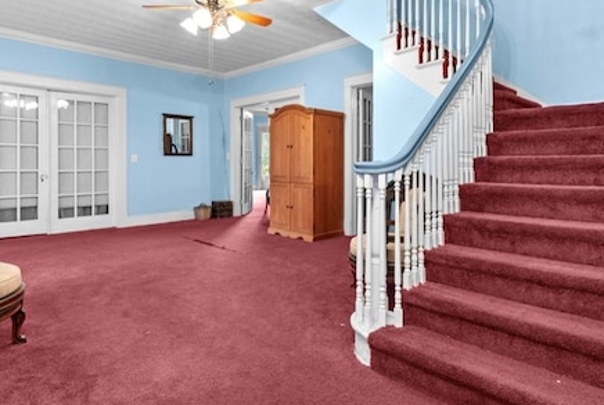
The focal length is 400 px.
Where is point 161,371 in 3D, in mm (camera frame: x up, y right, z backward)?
(-820, -686, -2062)

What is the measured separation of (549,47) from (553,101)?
54cm

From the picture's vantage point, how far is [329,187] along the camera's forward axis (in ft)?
18.0

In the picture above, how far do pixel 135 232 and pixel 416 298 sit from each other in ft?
15.9

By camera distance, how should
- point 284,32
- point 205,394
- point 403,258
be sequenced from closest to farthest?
point 205,394 < point 403,258 < point 284,32

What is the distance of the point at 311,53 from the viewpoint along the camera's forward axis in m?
5.90

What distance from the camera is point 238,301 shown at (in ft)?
9.82

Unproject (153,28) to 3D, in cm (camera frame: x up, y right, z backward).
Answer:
(221, -188, -501)

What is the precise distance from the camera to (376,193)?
2.06 meters

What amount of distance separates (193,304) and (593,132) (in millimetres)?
2948

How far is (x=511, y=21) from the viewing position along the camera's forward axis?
4076 millimetres

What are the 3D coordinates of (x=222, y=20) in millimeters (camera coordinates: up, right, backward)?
(1744, -754, -3745)

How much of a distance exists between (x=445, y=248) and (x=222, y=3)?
2846 millimetres

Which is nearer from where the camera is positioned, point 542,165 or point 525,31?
point 542,165

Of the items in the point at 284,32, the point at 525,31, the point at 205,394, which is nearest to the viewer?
the point at 205,394

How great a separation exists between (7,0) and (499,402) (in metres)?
5.51

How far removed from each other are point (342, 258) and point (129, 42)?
4.23 meters

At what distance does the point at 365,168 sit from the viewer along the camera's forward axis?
2.07 m

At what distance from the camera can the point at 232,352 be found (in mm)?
2216

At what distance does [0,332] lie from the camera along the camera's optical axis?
2568mm

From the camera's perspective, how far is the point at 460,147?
8.65 ft

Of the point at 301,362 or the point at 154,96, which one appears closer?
the point at 301,362
